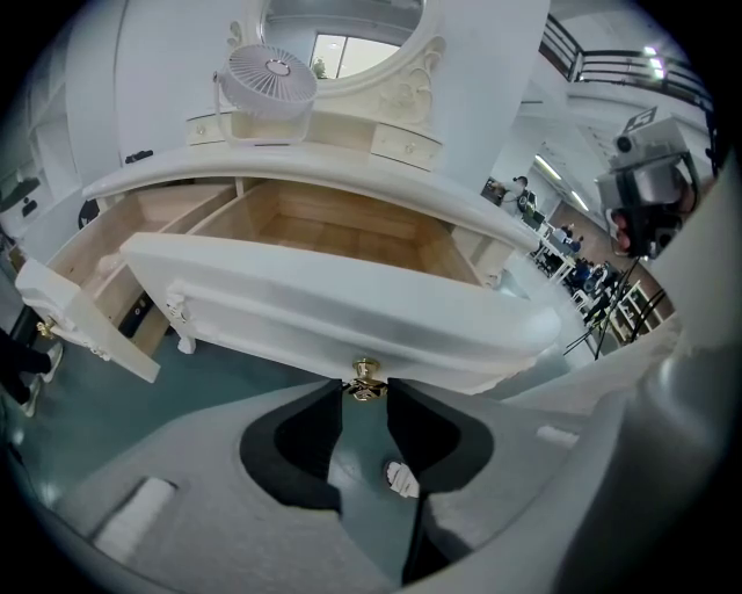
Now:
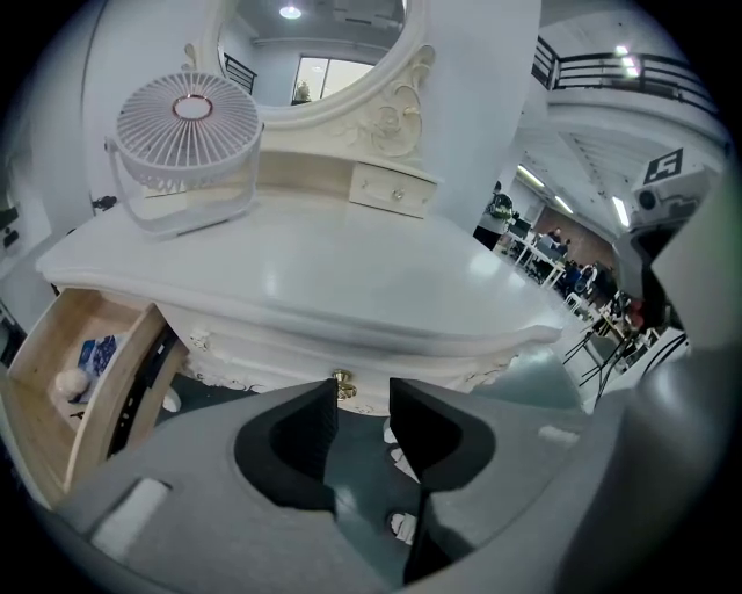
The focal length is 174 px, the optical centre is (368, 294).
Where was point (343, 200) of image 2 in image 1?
[366, 152]
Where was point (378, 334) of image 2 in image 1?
[393, 183]
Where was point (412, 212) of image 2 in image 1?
[420, 165]
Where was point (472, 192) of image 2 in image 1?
[476, 160]
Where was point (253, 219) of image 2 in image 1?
[305, 148]
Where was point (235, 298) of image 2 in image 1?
[311, 162]
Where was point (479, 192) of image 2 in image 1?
[482, 161]
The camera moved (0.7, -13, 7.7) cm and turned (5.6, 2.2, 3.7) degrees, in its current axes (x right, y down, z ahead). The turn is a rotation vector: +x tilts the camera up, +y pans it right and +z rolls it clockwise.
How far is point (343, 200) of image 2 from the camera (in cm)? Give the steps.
Match in image 1: (366, 152)
Lens distortion: too large to triangulate
Estimated depth ≈ 34.1 cm
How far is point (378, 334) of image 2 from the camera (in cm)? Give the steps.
Match in image 1: (393, 183)
Lens distortion: too large to triangulate
Estimated depth ≈ 10.6 cm
